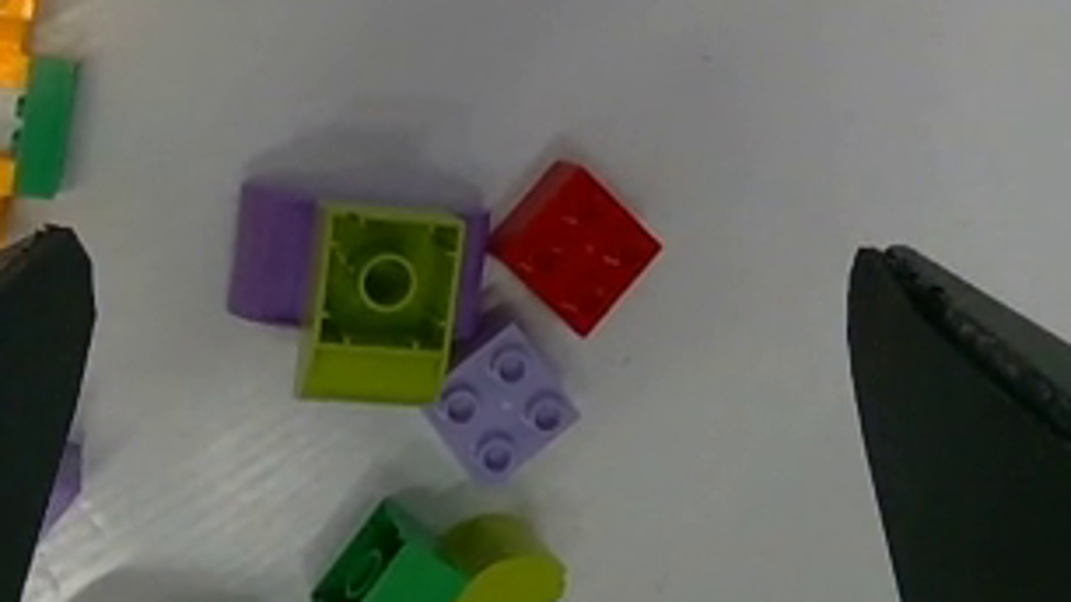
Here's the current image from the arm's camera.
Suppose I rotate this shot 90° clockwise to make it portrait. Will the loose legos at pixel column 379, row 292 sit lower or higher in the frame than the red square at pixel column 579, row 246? higher
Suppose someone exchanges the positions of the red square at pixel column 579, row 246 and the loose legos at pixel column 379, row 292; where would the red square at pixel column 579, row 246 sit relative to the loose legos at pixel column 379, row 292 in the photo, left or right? left
